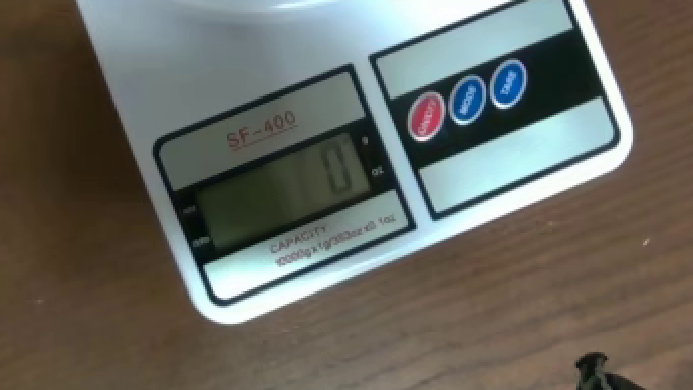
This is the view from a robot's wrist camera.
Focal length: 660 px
Operator: Estimate the physical length of the display at (270,198) from the picture. Use a full sentence.
Robot: The physical length of the display at (270,198) comes to roughly 5.1 centimetres.
Operator: Quick check: width of the display at (270,198)? Use a full sentence.
Robot: The physical width of the display at (270,198) comes out to 2.0 centimetres.
Operator: Tell me the distance between the camera and the display at (270,198). Use a full sentence.
Robot: Seen from the camera, the display at (270,198) lies at a depth of 20.1 centimetres.
Operator: Estimate depth: the scale at (364,81). Use a full sentence.
Robot: In this image, the depth of the scale at (364,81) is roughly 20.5 centimetres.
Operator: Between the scale at (364,81) and the display at (270,198), what's the distance? Use a full sentence.
Robot: In the real scene, the scale at (364,81) and the display at (270,198) are separated by 4.7 centimetres, point to point.
